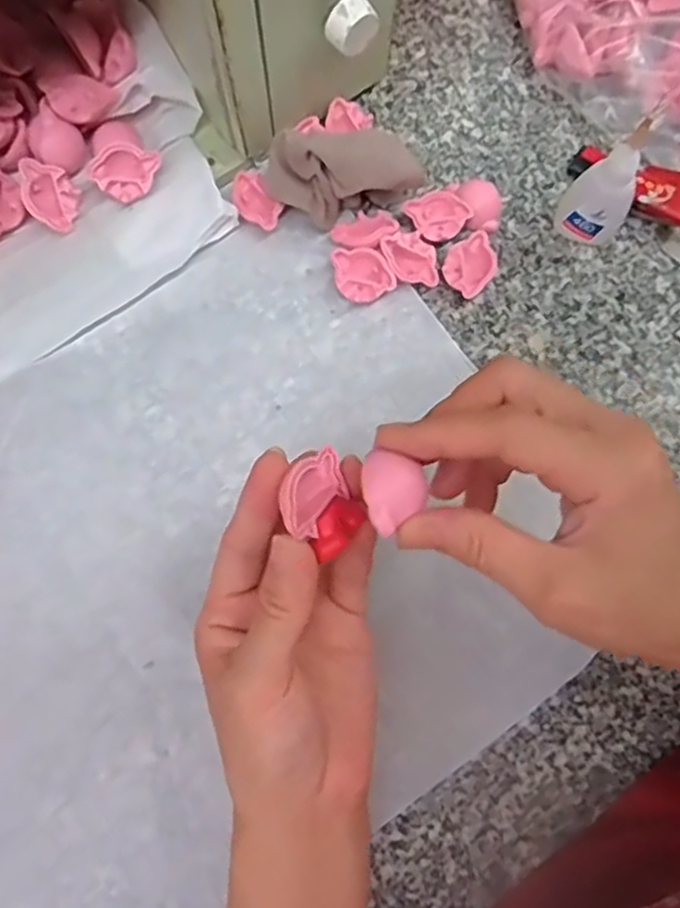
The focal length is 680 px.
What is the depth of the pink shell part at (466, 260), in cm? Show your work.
Opposite edges: (445, 281), (488, 237)
Actual span ≈ 3.5 cm
Span in the image = √((488 - 445)² + (281 - 237)²) = 62 px
Depth = focal length × actual span / span in the image = 680 × 3.5 / 62 = 38.4 cm
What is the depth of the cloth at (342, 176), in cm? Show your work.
Opposite edges: (262, 179), (425, 177)
Actual span ≈ 9.0 cm
Span in the image = √((425 - 262)² + (179 - 177)²) = 163 px
Depth = focal length × actual span / span in the image = 680 × 9.0 / 163 = 37.5 cm
